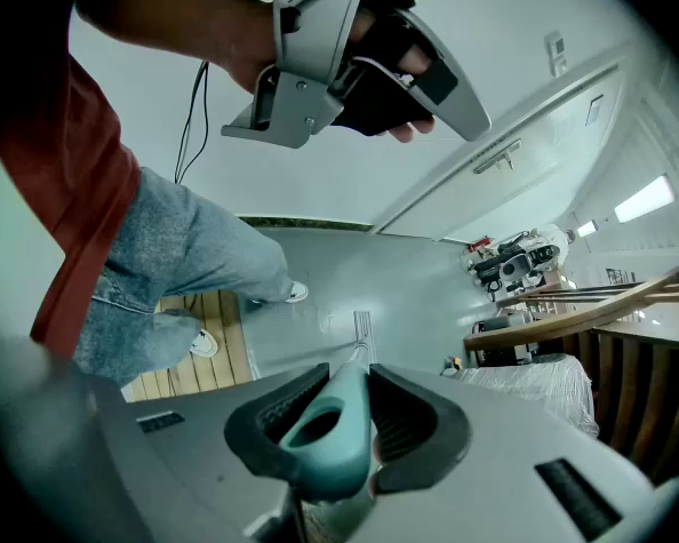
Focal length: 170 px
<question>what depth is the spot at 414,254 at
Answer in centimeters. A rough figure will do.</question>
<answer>Approximately 180 cm.</answer>
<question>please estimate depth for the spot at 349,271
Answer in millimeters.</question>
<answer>I'd say 1262 mm.</answer>
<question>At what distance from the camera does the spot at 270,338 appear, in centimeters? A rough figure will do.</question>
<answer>Somewhere near 85 cm.</answer>
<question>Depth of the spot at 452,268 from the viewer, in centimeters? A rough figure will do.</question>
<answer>220 cm from the camera.</answer>
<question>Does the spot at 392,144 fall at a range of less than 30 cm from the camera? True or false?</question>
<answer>false</answer>
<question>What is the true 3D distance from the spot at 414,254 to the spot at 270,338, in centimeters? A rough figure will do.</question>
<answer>162 cm or so.</answer>
